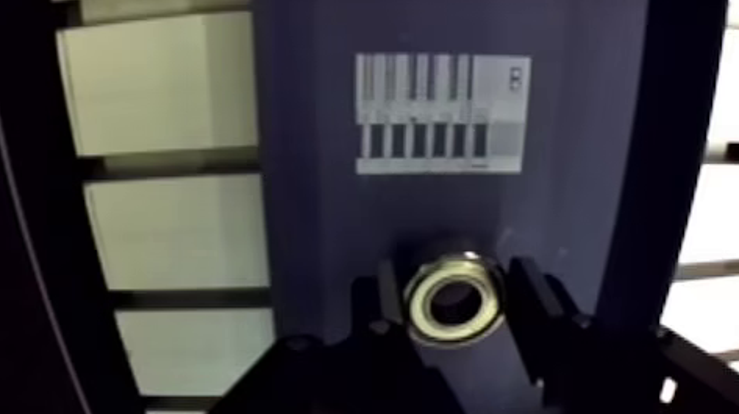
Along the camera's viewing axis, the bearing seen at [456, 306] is 184 millimeters out.
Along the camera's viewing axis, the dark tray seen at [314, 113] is 165 millimeters out.
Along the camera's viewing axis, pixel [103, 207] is 180 millimeters out.
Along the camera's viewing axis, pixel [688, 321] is 223 millimeters out.
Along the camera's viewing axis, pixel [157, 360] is 208 millimeters out.
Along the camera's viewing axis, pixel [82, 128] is 166 millimeters out.
